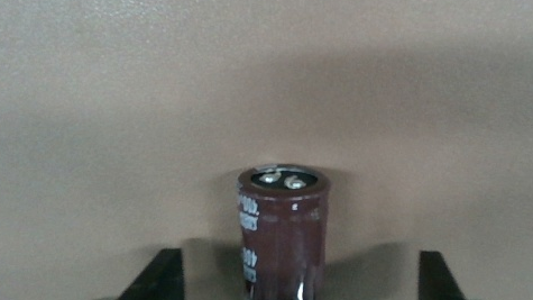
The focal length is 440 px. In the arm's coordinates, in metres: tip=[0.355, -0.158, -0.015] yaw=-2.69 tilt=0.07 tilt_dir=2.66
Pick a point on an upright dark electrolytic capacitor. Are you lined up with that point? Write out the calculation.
Upright dark electrolytic capacitor: pixel (282, 266)
Spot straight below the gripper: (300, 278)
Gap right in the picture ≈ -0.004 m
Gap up in the picture ≈ 0.022 m
Picture right, in the arm's axes = (cos(yaw), sin(yaw)) = (cos(-2.69), sin(-2.69)) = (-0.900, -0.436)
Picture up, in the arm's axes = (-sin(yaw), cos(yaw)) = (0.436, -0.900)
Move = gap right · picture right + gap up · picture up = -0.004 · (-0.900, -0.436) + 0.022 · (0.436, -0.900) = (0.013, -0.018) m
Goal = tip + move = (0.355, -0.158) + (0.013, -0.018) = (0.368, -0.176) m
Length of the move = √(0.013² + (-0.018)²) = 0.022 m
Lined up (within 0.02 m)? 0.022 ≥ 0.02, so no
